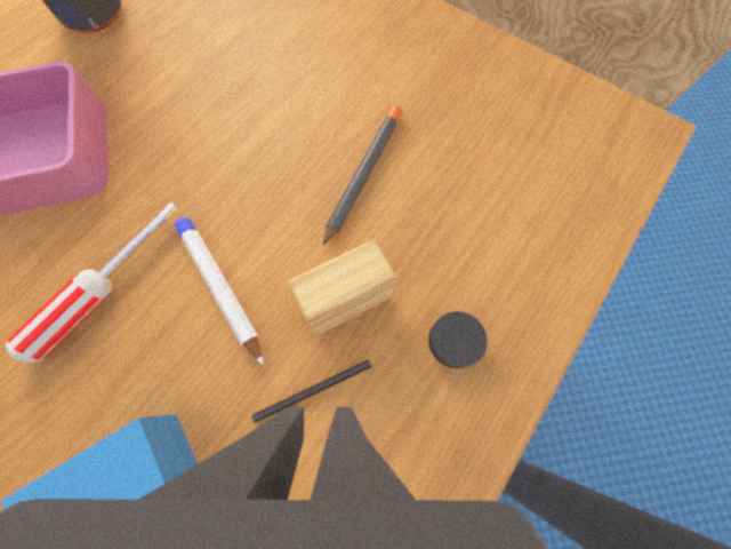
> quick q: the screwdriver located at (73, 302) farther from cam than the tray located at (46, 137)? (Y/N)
N.
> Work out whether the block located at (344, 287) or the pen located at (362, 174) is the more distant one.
The pen.
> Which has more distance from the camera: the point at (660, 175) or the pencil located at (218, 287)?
The point at (660, 175).
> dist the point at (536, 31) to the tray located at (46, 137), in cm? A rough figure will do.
About 52 centimeters.
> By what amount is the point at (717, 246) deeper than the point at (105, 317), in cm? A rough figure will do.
About 92 centimeters.
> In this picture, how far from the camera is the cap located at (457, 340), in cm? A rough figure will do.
About 21 centimeters.
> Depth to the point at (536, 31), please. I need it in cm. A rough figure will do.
About 44 centimeters.
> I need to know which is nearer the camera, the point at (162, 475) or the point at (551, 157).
The point at (162, 475).
